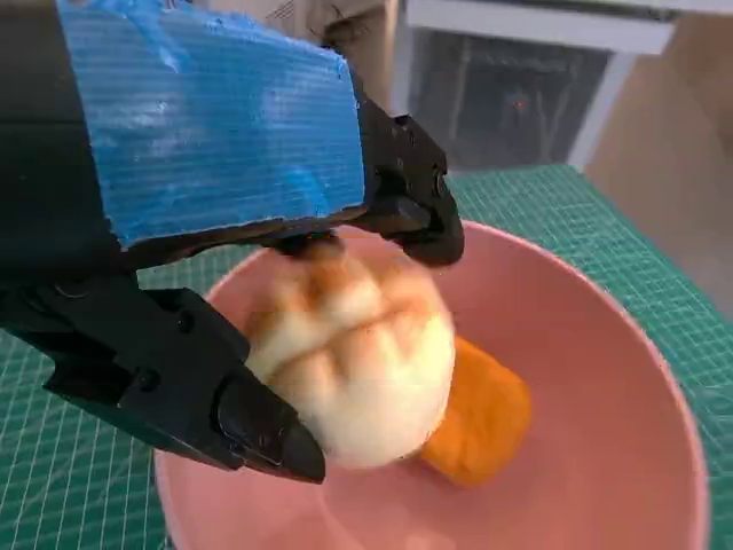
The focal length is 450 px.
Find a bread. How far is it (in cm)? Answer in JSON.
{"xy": [479, 434], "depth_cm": 21.2}
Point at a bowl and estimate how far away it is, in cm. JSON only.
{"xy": [604, 474], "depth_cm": 19.2}
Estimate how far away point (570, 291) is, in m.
0.221
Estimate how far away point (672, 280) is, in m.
0.350
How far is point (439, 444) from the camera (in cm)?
21.4
